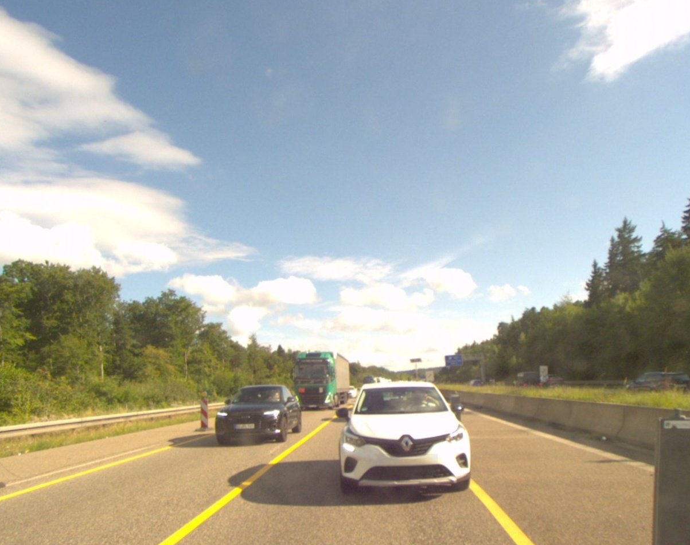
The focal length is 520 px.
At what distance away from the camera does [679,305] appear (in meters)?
45.5

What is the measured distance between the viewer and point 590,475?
784 cm

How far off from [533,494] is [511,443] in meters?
5.93

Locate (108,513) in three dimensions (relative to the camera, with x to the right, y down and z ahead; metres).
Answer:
(-3.30, 3.36, 6.94)

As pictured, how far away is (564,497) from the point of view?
21.2 ft

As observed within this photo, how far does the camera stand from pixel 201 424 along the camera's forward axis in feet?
76.7

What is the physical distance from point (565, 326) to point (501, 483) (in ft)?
249

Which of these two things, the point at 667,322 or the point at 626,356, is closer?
the point at 667,322

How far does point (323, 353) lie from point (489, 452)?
926 inches

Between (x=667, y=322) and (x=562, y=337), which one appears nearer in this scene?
(x=667, y=322)

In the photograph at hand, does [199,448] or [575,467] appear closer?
[575,467]

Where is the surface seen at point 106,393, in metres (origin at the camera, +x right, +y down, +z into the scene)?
(-17.03, 8.84, 37.64)

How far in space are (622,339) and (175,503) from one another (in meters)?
59.7

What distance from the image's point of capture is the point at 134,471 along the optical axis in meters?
10.6

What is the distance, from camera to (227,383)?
6231 centimetres

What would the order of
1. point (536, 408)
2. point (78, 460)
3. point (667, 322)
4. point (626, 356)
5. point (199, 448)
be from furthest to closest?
point (626, 356)
point (667, 322)
point (536, 408)
point (199, 448)
point (78, 460)

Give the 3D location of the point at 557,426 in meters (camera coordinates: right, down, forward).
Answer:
(6.79, 4.85, 15.55)

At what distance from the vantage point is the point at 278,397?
15.9 metres

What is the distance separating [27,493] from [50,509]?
1832 millimetres

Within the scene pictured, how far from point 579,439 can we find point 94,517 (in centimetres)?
1107

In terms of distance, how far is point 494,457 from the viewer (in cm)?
1018

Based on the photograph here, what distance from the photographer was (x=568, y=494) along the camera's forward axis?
6.65m

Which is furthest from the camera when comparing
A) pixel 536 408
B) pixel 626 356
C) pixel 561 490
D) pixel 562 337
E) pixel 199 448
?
pixel 562 337
